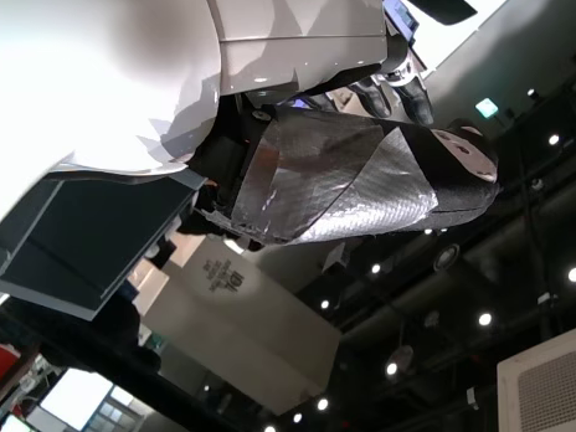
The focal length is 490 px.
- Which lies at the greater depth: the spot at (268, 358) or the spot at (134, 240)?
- the spot at (268, 358)
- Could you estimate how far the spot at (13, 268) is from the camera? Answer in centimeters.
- 32 centimetres
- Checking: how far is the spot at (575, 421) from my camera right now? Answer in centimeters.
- 291 centimetres
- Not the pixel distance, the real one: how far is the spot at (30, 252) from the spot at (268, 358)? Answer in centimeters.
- 665 centimetres
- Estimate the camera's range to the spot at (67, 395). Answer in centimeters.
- 340 centimetres
